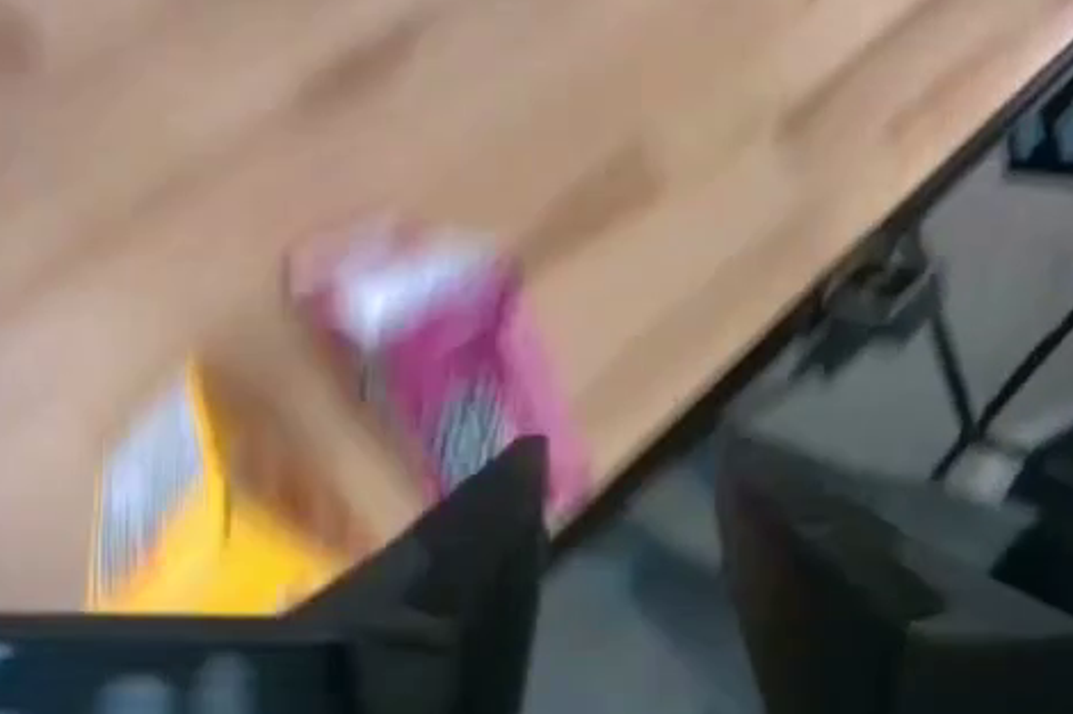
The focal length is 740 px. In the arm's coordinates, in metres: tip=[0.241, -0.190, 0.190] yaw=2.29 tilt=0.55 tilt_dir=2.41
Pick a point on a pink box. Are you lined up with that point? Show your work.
Pink box: at (444, 372)
Spot straight below the gripper: (439, 344)
Error right in the picture ≈ 0.000 m
Error up in the picture ≈ -0.007 m
Picture right, in the arm's axes = (cos(yaw), sin(yaw)) = (cos(2.29), sin(2.29)) = (-0.659, 0.752)
Picture up, in the arm's axes = (-sin(yaw), cos(yaw)) = (-0.752, -0.659)
Move = error right × picture right + error up × picture up = 0.000 × (-0.659, 0.752) + (-0.007) × (-0.752, -0.659) = (0.005, 0.005) m
Target = tip + move = (0.241, -0.190) + (0.005, 0.005) = (0.246, -0.185) m
Distance to move = √(0.005² + 0.005²) = 0.007 m
Lined up (within 0.02 m)? 0.007 < 0.02, so yes
